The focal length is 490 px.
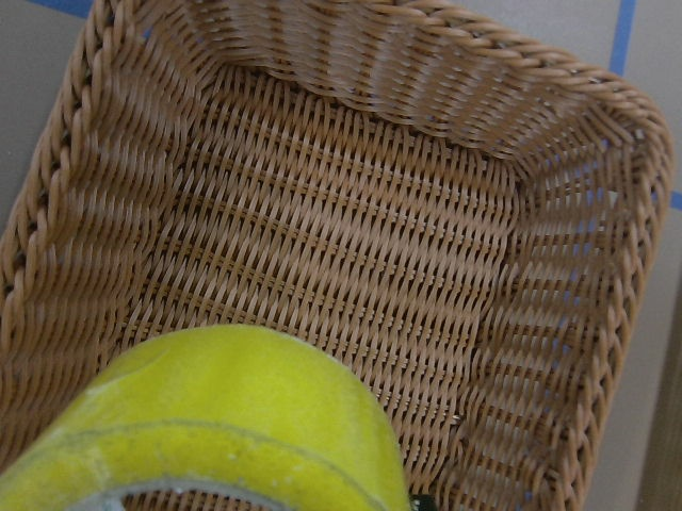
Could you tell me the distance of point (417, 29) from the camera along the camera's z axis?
0.205 m

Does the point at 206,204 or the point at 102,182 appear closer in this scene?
the point at 102,182

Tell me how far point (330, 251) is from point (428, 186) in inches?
2.44

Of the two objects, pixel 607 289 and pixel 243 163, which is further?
pixel 243 163

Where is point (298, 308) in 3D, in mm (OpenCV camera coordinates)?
(-21, 25, 246)

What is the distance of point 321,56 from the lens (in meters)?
0.229

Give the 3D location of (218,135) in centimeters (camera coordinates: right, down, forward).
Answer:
(-6.0, -6.0, 24.1)

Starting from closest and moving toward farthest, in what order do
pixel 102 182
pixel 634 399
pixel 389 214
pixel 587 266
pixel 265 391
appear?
pixel 265 391 < pixel 102 182 < pixel 587 266 < pixel 389 214 < pixel 634 399

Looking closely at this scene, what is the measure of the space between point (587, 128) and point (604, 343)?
9.8 centimetres

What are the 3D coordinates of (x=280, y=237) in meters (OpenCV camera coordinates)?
(-0.030, -0.010, 0.245)

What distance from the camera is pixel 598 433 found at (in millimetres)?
208

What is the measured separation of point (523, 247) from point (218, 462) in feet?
0.682

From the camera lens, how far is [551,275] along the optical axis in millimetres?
243

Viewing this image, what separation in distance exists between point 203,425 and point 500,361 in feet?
0.622

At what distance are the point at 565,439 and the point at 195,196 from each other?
198mm

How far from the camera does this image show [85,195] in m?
0.193

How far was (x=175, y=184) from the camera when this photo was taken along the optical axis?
0.780 ft

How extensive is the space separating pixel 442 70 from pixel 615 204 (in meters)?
0.100

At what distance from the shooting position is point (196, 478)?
0.314 feet

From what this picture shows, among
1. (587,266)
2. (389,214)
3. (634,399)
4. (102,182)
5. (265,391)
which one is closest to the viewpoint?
(265,391)

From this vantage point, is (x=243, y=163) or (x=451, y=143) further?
(x=451, y=143)

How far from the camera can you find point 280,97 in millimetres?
248

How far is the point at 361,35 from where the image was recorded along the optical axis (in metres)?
0.214
